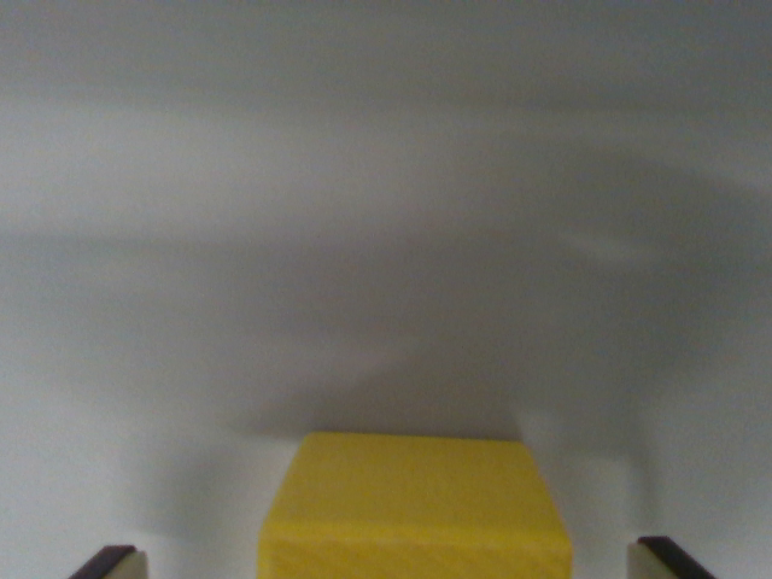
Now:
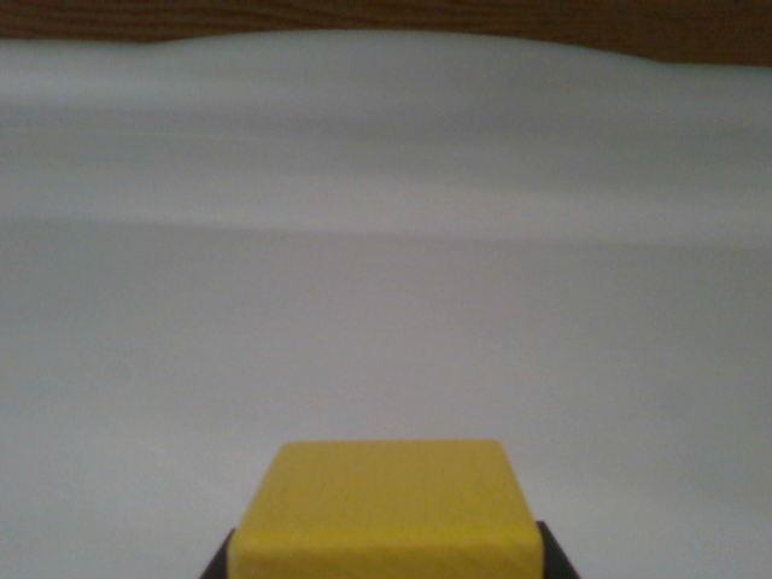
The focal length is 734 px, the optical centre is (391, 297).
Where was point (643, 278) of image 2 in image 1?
out of view
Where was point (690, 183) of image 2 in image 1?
out of view
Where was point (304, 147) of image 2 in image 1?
[167, 27]
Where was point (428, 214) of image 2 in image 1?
[464, 189]
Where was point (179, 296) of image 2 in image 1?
out of view
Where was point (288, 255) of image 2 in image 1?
[138, 283]
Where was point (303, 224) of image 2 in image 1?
[170, 213]
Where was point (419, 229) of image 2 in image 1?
[441, 226]
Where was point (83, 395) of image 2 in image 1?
out of view
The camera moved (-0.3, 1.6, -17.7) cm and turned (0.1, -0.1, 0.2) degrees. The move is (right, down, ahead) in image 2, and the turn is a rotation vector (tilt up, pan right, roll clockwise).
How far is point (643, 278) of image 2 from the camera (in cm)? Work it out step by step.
In image 1: out of view, so can't triangulate
Depth by eye: about 31.1 cm
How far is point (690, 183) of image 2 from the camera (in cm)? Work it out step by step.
In image 1: out of view, so can't triangulate
Depth by eye: about 30.4 cm
